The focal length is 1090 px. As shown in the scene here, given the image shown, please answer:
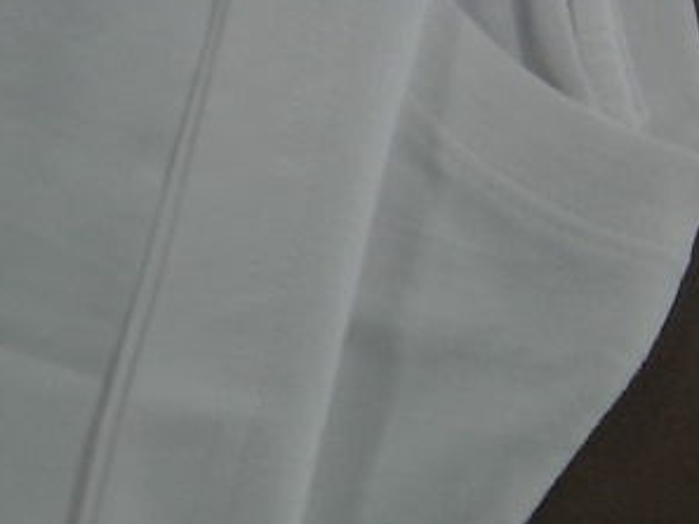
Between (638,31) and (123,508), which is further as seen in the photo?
(638,31)

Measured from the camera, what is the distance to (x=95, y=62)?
0.675ft

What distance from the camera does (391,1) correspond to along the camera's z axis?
0.22 m

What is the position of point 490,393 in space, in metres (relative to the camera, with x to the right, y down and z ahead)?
(0.027, 0.026, 0.214)

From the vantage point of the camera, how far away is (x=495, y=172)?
22.2 centimetres

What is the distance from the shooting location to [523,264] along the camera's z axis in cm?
22.0

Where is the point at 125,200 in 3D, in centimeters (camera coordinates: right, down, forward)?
(-4.2, -1.2, 20.3)

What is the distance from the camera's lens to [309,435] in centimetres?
20.5

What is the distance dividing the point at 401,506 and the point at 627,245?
0.07m

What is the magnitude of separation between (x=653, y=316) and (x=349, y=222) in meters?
0.07

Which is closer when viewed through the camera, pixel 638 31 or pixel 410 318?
pixel 410 318

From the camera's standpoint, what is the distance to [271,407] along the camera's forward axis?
20.4cm

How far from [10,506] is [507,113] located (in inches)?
4.84

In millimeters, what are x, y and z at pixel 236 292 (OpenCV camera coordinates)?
(-21, 6, 205)

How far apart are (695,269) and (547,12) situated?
2.38 inches

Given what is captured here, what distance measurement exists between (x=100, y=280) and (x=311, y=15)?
0.219ft

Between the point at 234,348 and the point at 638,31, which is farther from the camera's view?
the point at 638,31

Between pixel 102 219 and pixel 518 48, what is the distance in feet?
0.30

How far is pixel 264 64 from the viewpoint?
213 millimetres

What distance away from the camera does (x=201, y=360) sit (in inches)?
7.93

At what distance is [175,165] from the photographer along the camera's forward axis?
8.12 inches
